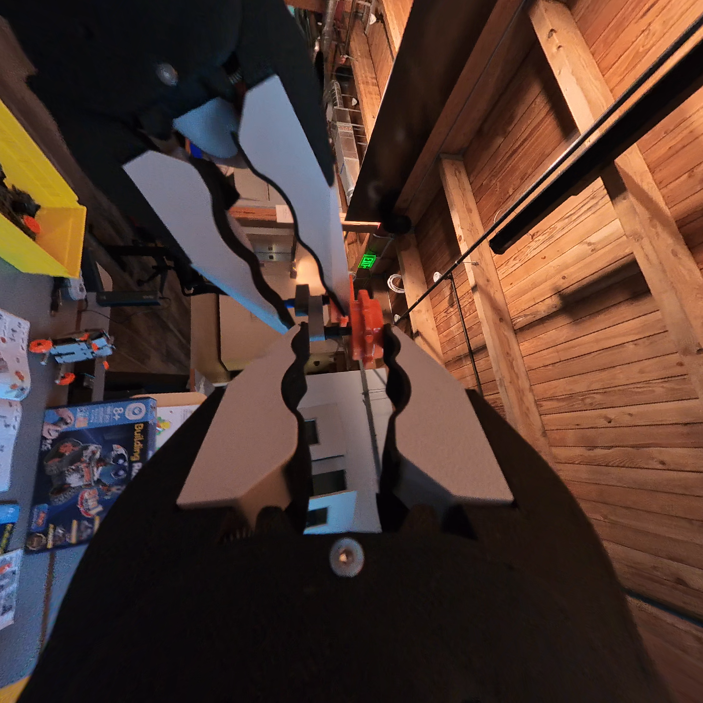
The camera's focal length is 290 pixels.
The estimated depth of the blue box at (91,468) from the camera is 703 millimetres.
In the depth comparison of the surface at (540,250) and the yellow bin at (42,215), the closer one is the yellow bin at (42,215).
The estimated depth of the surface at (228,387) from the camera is 93 millimetres.
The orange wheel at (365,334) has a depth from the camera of 137 millimetres.
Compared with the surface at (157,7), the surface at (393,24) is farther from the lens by 3606 millimetres.
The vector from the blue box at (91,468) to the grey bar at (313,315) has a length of 866 millimetres.
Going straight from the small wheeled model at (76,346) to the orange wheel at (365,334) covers 940 millimetres.
